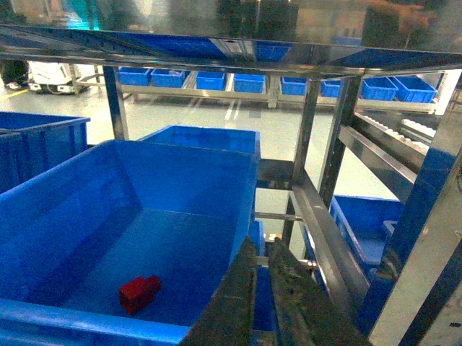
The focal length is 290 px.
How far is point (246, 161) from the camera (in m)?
0.60
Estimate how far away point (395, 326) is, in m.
0.31
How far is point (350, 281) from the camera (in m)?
0.51
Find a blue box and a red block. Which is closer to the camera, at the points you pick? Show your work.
Blue box: pixel (127, 210), depth ≈ 66.3 cm
Red block: pixel (137, 293), depth ≈ 40.9 cm
Compare the depths: 40.9 < 66.3
Answer: red block
